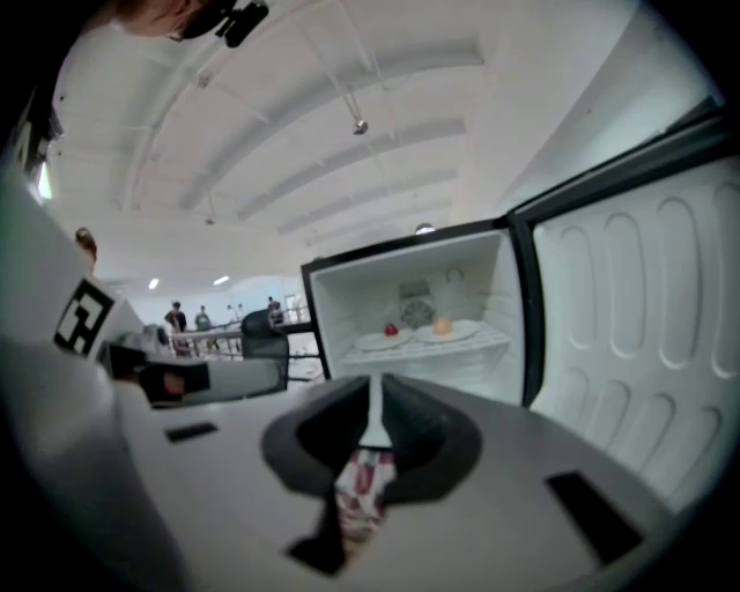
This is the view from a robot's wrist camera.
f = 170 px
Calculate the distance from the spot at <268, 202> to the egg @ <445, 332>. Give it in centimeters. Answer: 441.3 cm
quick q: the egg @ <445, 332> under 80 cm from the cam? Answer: Yes
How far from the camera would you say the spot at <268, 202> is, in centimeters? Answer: 331.6 cm
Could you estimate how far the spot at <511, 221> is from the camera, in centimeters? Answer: 21.1 cm
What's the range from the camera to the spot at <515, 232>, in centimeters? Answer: 20.8 cm
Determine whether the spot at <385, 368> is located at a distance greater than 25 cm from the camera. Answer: Yes
